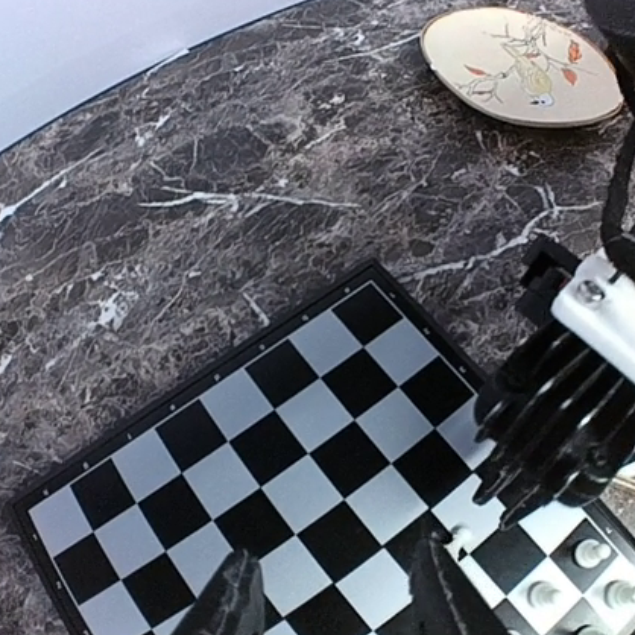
How should I move — left/right, up/down — so the gripper aims at the white pawn seen at <593, 552>, in m? Answer in a sentence. Lining up the fingers on the white pawn seen at <593, 552> means moving them 0.136 metres right and 0.127 metres down.
how far is the board seen at <319, 445> off the gripper centerline, left or right, in m? Answer in a sentence. Seen from the wrist camera, the board seen at <319, 445> is offset from the fingertips by 0.007 metres left.
How far is it, along the gripper's heading, from the fingertips to the board seen at <319, 445>, in m? Answer in a sentence. Along where the gripper points, the separation between its tips and the board seen at <319, 445> is 0.155 metres.
